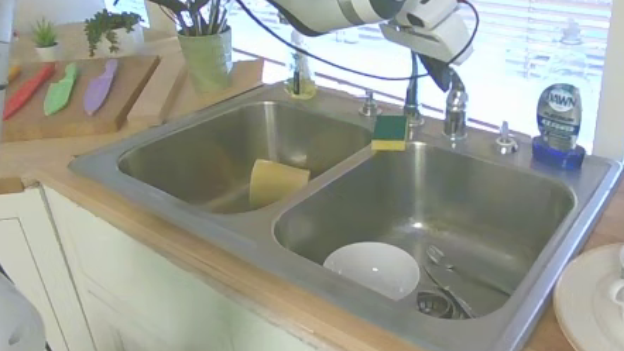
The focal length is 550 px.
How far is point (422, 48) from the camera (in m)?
0.891
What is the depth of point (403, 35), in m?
0.915
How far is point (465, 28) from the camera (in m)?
0.818
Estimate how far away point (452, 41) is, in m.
0.812
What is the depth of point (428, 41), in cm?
85.8
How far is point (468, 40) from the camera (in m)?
0.826
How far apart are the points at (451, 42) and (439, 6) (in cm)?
5.5
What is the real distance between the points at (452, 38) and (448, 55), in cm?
3.6
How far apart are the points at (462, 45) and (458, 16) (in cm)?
4.4
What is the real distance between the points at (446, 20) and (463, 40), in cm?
3.9
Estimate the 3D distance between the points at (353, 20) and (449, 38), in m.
0.151
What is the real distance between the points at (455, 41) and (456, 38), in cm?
0.5
